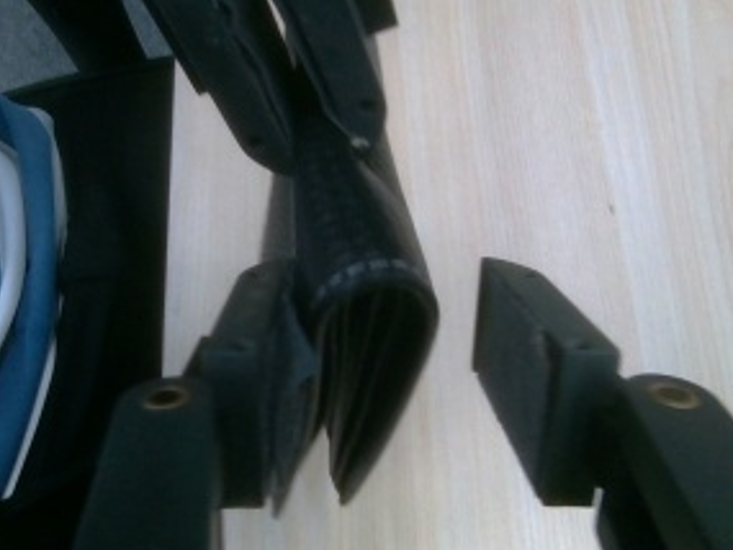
depth of the surface at <528, 448> ... 3.3 in
depth of the surface at <263, 75> ... 4.0 in
depth of the surface at <63, 487> ... 2.4 in
